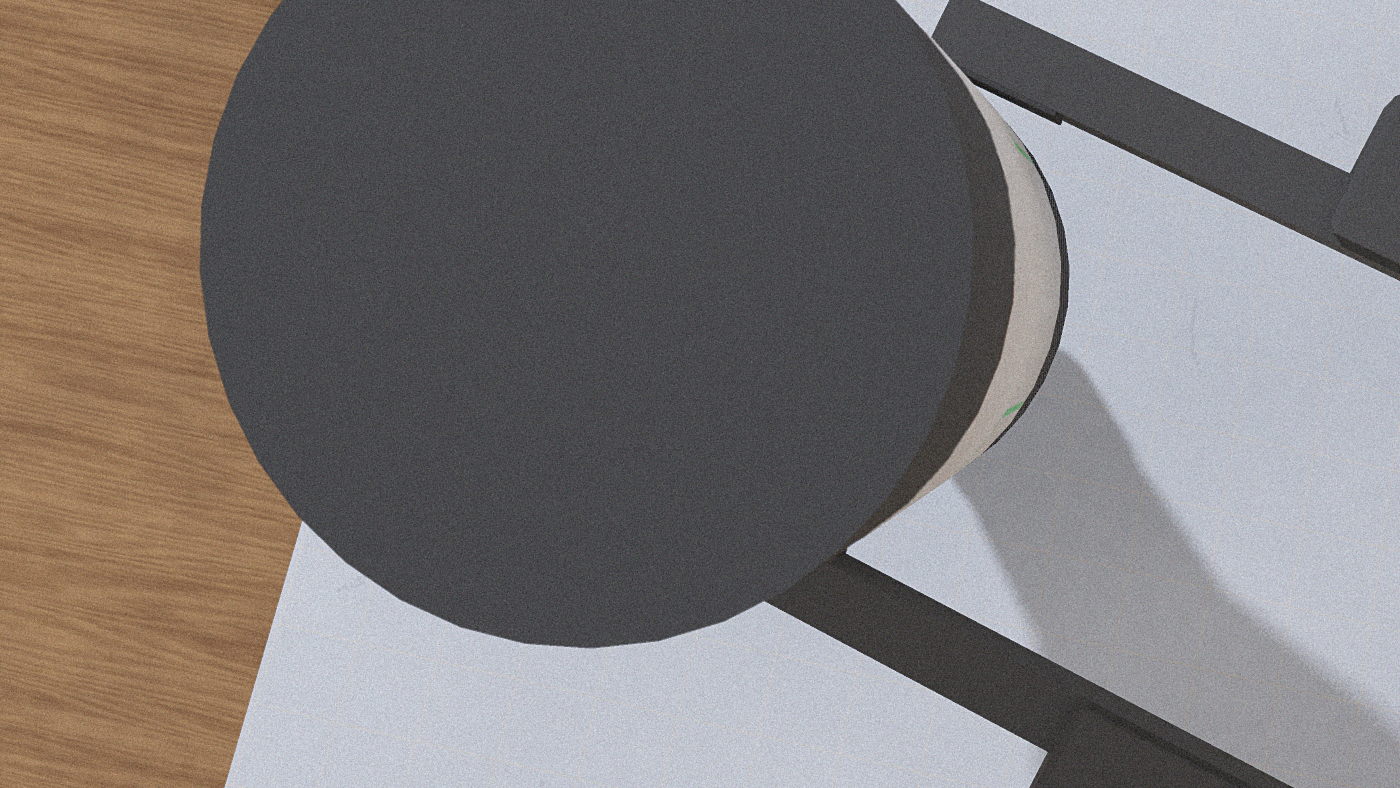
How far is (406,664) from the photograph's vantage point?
0.395m

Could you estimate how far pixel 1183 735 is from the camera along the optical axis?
0.272m

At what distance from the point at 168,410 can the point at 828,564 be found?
3.404 feet

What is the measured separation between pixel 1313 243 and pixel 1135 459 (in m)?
0.056

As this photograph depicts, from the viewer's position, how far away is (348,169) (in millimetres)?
168

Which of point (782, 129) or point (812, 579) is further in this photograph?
point (812, 579)

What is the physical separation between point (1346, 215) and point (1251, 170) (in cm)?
1.2

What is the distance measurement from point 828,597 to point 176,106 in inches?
43.71

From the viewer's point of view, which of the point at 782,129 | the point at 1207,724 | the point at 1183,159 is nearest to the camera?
the point at 782,129

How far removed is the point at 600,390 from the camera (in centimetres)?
16.4

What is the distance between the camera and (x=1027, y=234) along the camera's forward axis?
21.4 cm

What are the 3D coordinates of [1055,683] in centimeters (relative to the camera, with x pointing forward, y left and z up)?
(26.6, -4.3, -3.5)

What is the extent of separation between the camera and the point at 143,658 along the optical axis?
121.7 cm

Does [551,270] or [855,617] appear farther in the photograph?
[855,617]

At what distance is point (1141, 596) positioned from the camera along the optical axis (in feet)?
1.308

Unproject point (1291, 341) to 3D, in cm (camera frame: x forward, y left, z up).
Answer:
(41.3, -11.1, 1.0)

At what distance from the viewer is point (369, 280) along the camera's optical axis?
0.551ft

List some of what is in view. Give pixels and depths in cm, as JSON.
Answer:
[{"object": "bottle", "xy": [617, 294], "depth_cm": 16.4}]
